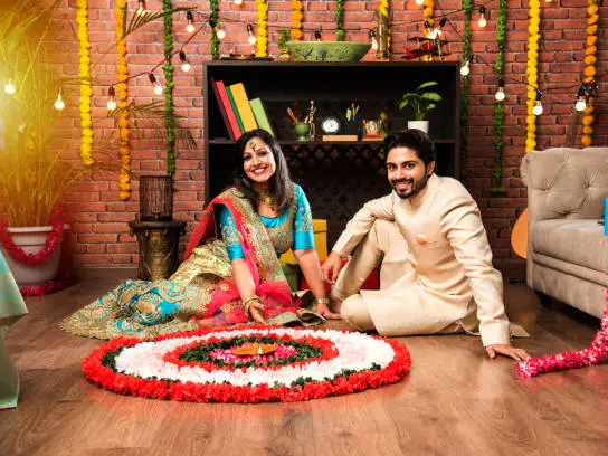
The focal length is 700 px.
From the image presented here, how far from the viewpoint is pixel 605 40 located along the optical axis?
15.5 ft

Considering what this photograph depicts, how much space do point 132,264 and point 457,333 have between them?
261 centimetres

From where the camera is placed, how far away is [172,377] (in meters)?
2.15

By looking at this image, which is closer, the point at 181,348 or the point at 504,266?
the point at 181,348

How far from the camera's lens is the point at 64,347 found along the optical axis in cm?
278

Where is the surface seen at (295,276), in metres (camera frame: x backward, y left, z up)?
(-3.76, 0.04, -0.26)

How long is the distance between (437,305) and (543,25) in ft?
8.90

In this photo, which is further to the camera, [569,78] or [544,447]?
[569,78]

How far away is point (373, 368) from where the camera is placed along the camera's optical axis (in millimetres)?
2245

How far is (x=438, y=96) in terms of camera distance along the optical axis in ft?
13.6

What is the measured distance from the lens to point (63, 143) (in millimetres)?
4738

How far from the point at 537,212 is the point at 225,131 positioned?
2032 mm

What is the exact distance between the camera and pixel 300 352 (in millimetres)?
2424

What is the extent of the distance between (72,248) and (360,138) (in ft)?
6.90

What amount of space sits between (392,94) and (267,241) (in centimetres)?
186

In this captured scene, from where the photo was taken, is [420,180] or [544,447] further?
[420,180]

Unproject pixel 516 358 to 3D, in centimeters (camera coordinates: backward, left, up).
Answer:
(-241, -74, -45)

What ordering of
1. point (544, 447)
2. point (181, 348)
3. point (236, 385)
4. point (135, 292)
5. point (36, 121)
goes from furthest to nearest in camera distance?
point (36, 121), point (135, 292), point (181, 348), point (236, 385), point (544, 447)

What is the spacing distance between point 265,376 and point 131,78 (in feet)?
10.3

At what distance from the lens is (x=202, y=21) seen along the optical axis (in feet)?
15.4

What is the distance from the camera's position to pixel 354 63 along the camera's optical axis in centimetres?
424

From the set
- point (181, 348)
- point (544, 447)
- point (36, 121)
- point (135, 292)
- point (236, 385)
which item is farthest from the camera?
point (36, 121)

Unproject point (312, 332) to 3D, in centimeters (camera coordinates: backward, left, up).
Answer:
(-275, -3, -41)
